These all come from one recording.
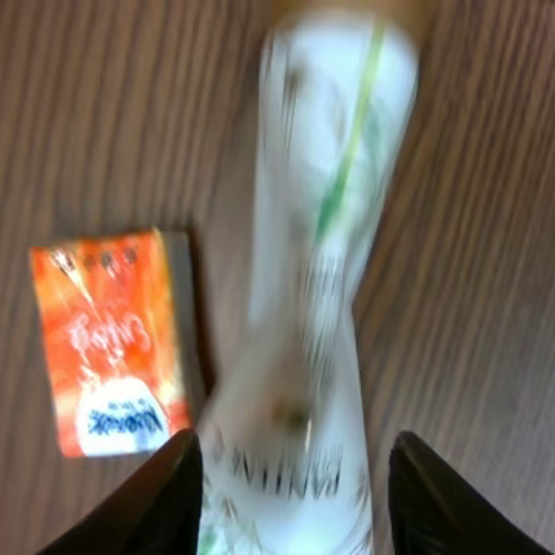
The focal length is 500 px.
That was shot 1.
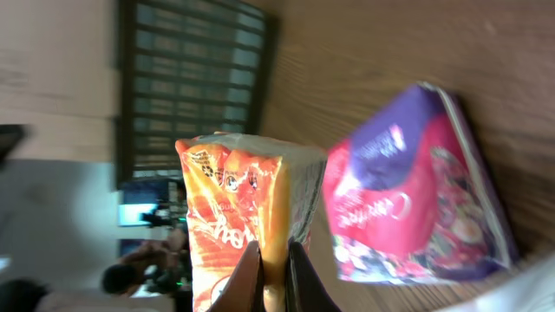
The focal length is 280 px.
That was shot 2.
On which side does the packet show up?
right
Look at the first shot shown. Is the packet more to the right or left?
left
